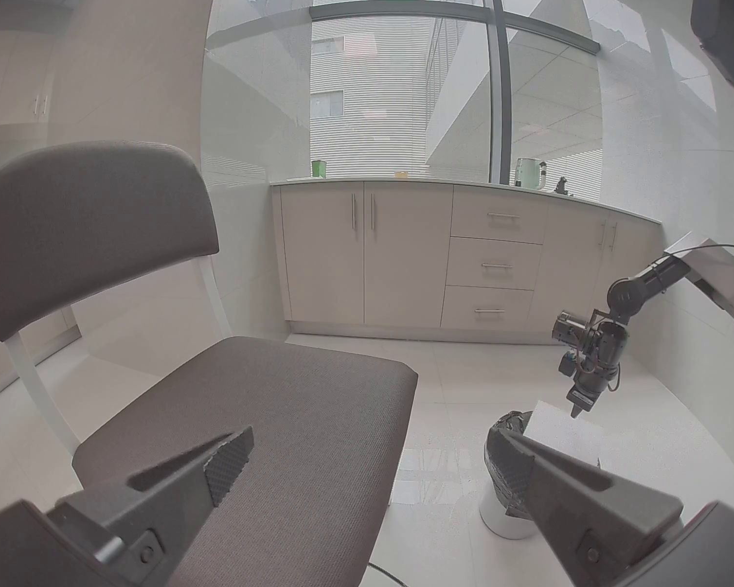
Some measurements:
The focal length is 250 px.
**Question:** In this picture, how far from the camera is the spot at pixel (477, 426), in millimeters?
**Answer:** 751 millimeters

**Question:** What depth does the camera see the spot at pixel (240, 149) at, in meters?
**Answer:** 0.754 meters

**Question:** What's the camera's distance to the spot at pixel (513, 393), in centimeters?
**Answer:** 89.4 centimeters

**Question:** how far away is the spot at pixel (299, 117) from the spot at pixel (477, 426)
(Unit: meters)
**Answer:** 1.670 meters

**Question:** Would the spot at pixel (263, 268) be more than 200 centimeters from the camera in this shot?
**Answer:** No

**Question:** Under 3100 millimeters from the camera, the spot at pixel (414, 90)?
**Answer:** Yes

